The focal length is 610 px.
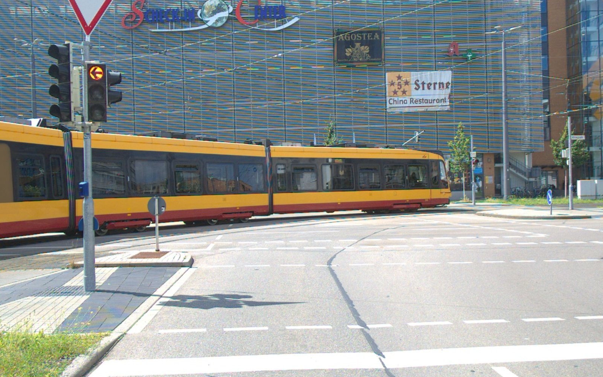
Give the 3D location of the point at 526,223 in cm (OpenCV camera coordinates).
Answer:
(806, 121, 2203)

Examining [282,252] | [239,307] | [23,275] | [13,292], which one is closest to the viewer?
[239,307]

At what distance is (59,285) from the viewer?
9.45 meters

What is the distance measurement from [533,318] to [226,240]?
10.9m

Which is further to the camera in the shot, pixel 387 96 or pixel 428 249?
pixel 387 96

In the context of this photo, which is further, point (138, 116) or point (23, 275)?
point (138, 116)

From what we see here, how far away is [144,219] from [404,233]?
31.3 ft

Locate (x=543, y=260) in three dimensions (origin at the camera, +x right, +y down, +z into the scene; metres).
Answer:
(4.93, 1.41, 12.53)

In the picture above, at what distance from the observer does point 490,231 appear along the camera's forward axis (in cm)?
1925

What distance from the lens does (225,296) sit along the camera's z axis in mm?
8535

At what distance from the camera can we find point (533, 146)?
2555 inches

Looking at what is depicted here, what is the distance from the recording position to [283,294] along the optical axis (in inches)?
344

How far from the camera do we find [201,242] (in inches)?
646

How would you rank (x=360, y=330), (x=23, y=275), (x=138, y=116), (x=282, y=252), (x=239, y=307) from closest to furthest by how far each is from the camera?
(x=360, y=330)
(x=239, y=307)
(x=23, y=275)
(x=282, y=252)
(x=138, y=116)

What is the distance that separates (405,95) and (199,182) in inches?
1627

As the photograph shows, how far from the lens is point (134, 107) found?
6460 cm

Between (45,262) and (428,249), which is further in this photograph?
(428,249)

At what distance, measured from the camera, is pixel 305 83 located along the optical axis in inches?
2548

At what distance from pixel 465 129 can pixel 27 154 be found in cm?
5419

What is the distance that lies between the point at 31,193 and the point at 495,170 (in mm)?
58947

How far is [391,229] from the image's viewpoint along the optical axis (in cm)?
2030

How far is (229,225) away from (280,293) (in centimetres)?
1562

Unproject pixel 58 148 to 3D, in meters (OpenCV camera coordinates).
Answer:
(-7.48, -1.16, 18.56)
